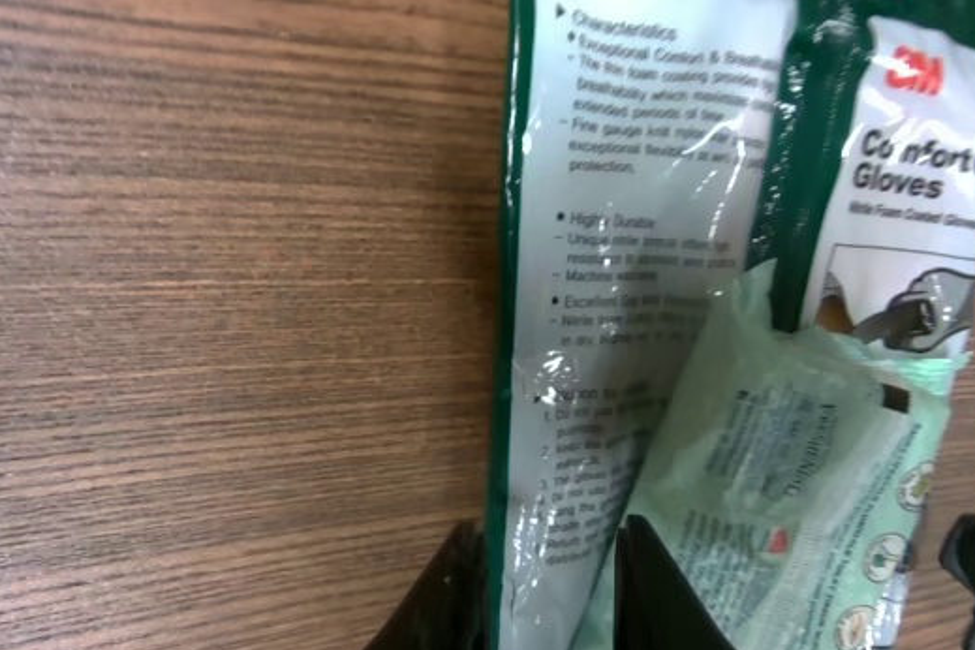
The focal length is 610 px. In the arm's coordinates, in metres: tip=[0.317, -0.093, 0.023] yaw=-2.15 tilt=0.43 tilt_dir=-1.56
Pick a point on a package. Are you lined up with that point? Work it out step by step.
Package: at (910, 70)
Going straight down, the gripper lands at: (509, 496)
Gap right in the image ≈ 0.087 m
Gap up in the image ≈ 0.081 m
Image right, in the arm's axes = (cos(yaw), sin(yaw)) = (cos(-2.15), sin(-2.15)) = (-0.547, -0.837)
Image up, in the arm's axes = (-sin(yaw), cos(yaw)) = (0.837, -0.547)
Move = gap right * image right + gap up * image up = 0.087 * (-0.547, -0.837) + 0.081 * (0.837, -0.547) = (0.020, -0.117) m
New position = tip + move = (0.317, -0.093) + (0.020, -0.117) = (0.337, -0.210) m
Length of the move = sqrt(0.020^2 + (-0.117)^2) = 0.119 m
Lined up (within 0.02 m)? 0.119 >= 0.02, so no
